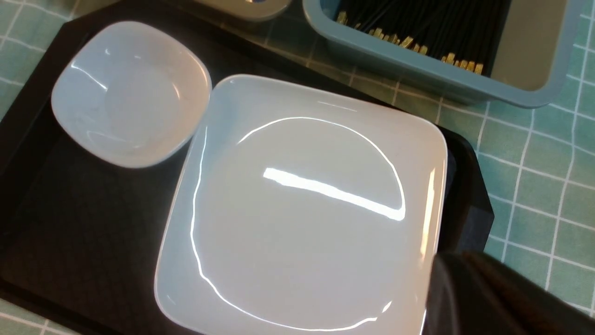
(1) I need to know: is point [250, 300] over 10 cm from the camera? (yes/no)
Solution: yes
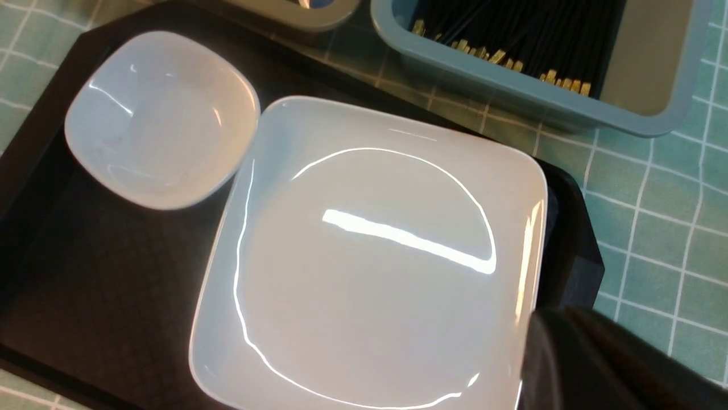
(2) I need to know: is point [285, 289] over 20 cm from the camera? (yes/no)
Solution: yes
